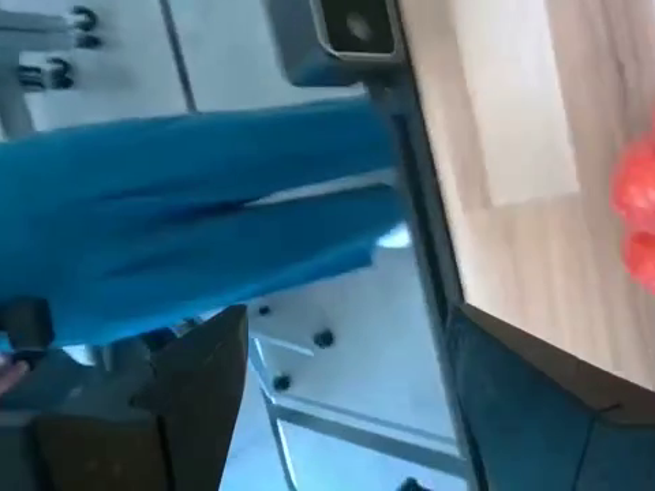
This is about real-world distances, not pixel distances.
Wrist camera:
distance from the spot at (603, 237) to the spot at (158, 86) is roughly seventy-six inches
Measured point to point, the spot at (602, 108) and the spot at (616, 258) are two inches apart.
Comparing the spot at (116, 79) with the spot at (448, 188), the nearer to the camera is the spot at (448, 188).
The estimated distance from the spot at (411, 108) to the spot at (116, 79) is eighty-eight inches.
Along the camera's viewing axis, the spot at (603, 237) is six inches out.
Of the spot at (616, 258) and the spot at (158, 86), the lower depth value goes to the spot at (616, 258).
For the spot at (411, 108) versus the spot at (602, 108), the deeper object is the spot at (411, 108).
